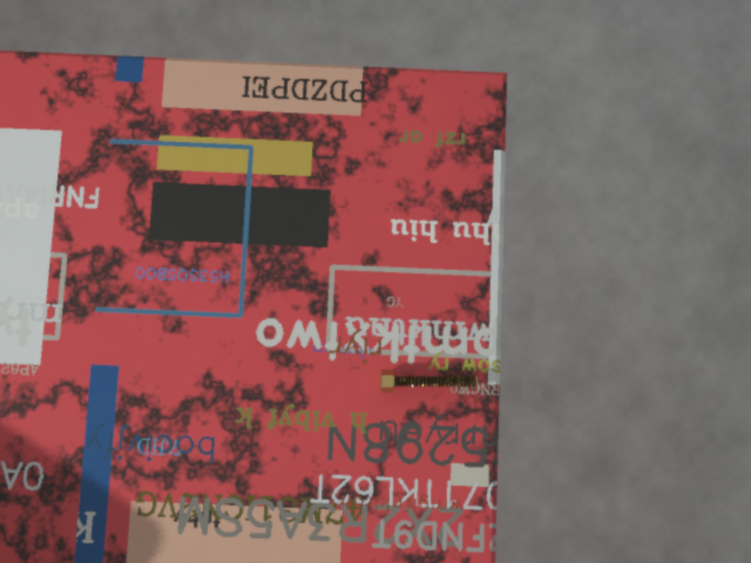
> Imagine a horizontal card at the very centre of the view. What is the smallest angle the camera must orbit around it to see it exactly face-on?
7 degrees
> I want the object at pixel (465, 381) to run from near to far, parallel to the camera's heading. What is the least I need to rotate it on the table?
86 degrees
